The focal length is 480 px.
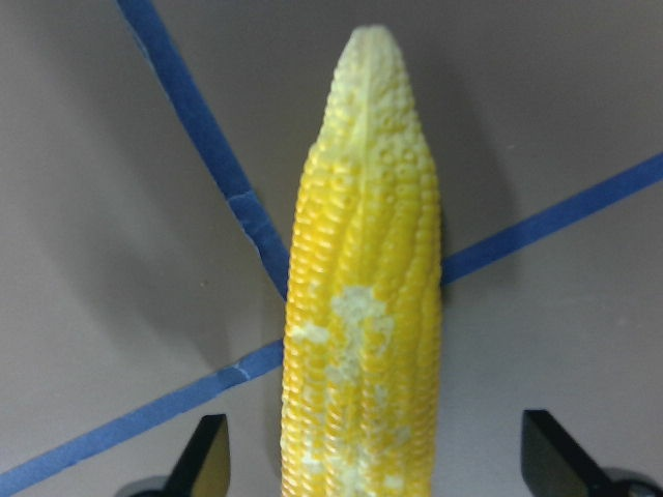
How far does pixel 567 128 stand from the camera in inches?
6.71

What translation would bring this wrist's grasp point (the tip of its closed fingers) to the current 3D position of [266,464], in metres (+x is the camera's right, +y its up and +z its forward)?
(-0.040, -0.031, 0.038)

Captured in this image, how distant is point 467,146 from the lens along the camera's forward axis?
169 mm

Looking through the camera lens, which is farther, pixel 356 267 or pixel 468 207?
pixel 468 207

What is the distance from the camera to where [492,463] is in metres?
0.209

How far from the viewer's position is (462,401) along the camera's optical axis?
198mm

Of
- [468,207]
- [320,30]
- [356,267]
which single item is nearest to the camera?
[356,267]

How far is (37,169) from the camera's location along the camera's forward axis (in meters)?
0.157

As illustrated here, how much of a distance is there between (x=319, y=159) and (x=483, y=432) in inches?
5.57

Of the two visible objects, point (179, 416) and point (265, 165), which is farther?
point (179, 416)

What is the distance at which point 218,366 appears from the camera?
0.183 metres

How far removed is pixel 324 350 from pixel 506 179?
0.093 meters

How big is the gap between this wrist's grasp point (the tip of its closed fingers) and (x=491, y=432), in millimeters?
73

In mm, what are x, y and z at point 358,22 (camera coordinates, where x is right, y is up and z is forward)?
(8, 73, 154)

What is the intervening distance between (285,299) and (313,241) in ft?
0.167

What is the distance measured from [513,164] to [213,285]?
0.381 ft

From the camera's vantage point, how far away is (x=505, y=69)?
0.534 ft

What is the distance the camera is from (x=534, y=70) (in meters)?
0.164

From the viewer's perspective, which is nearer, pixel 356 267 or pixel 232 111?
pixel 356 267

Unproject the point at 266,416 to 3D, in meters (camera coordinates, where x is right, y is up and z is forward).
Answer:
(-0.027, -0.067, 0.192)

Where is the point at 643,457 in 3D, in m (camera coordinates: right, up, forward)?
(0.140, -0.094, 0.217)

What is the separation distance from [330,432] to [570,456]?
0.063 m

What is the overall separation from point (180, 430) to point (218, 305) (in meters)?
0.056

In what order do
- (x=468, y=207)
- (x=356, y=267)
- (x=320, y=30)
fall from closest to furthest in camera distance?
(x=356, y=267) < (x=320, y=30) < (x=468, y=207)

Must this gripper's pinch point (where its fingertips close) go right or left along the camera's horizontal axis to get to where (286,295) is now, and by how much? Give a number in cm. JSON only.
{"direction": "left", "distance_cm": 3.0}

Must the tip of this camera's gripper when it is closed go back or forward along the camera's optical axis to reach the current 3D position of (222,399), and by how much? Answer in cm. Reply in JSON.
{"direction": "forward", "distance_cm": 2.8}

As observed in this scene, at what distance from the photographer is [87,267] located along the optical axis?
16.8 cm
